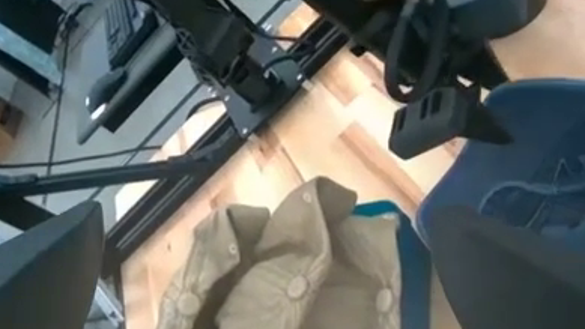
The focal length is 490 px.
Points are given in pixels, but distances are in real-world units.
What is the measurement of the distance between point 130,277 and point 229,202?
0.714 ft

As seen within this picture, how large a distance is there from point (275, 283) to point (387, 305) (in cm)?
7.9

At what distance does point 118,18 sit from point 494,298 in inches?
51.13

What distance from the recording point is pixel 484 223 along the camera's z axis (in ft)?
0.325

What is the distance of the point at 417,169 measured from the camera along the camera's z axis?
506mm

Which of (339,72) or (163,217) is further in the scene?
(163,217)

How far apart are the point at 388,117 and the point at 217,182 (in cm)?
27.9

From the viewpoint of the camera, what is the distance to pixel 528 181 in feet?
1.332

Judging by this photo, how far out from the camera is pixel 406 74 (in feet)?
1.247

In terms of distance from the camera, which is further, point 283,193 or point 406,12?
point 283,193

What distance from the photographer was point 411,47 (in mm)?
367

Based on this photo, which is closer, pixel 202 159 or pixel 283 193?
pixel 283 193

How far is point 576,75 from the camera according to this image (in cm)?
45.0

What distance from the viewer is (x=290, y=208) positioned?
401 mm

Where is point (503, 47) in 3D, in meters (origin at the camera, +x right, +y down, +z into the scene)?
(0.209, -0.119, 0.515)

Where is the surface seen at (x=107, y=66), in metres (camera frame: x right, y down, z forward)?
(-0.433, -0.229, 1.083)

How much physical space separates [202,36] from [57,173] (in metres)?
0.294

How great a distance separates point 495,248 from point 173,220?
2.274ft

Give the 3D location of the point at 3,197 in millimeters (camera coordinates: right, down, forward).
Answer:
(-406, 48, 636)

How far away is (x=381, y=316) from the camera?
0.354 metres

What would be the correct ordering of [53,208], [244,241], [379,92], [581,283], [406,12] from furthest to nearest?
[53,208], [379,92], [244,241], [406,12], [581,283]

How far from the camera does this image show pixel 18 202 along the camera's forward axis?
0.650 metres

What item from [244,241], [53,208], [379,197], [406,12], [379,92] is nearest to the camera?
[406,12]
